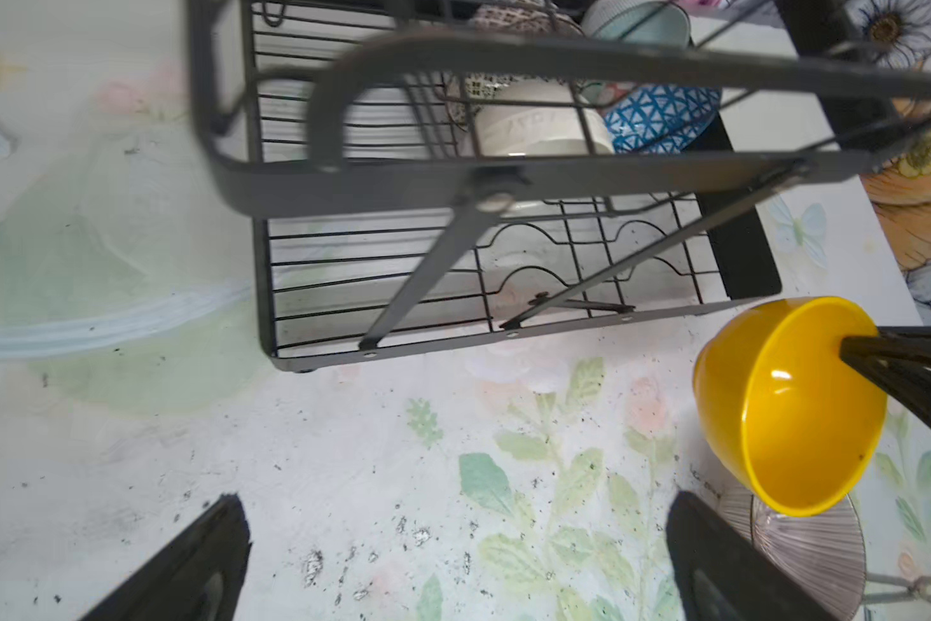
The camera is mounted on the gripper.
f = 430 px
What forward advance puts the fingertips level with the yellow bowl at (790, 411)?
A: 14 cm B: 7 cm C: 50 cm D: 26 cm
A
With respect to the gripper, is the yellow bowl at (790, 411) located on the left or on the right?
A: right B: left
A
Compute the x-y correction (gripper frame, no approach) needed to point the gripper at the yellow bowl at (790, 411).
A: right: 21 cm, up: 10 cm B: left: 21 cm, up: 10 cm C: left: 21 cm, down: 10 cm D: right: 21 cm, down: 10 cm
D
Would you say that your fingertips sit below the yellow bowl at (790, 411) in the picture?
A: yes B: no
A
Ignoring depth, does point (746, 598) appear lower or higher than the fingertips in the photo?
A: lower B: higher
A
